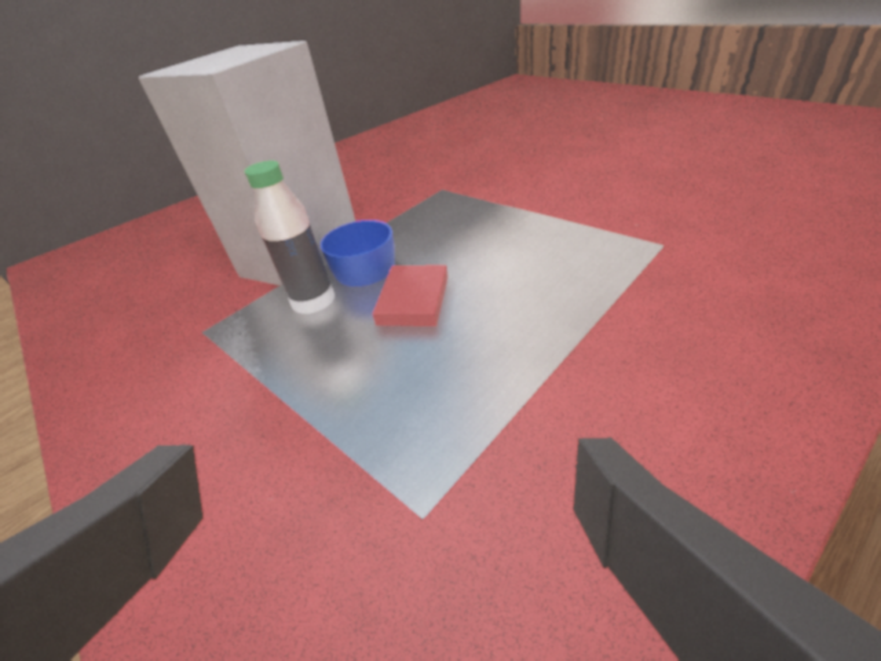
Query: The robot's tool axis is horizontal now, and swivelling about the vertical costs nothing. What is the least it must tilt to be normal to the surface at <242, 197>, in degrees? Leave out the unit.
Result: 0
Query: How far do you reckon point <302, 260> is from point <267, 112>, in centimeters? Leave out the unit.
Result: 14.1
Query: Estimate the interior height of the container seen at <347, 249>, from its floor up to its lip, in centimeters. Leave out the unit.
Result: 3.8
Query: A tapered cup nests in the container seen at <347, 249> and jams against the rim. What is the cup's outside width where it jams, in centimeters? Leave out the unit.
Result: 7.6
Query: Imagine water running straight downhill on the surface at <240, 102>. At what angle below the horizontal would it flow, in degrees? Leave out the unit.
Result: 90
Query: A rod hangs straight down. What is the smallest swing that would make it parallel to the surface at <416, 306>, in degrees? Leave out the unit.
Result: 89
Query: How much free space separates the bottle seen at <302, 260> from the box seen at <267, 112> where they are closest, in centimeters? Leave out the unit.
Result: 0.6
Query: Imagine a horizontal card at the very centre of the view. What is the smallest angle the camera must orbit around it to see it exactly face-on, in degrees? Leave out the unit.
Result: 49
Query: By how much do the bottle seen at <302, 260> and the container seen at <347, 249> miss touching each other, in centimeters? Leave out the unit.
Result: 0.9
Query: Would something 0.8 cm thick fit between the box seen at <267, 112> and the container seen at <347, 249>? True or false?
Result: True
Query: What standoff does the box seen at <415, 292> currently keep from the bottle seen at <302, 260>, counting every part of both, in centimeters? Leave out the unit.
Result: 6.0
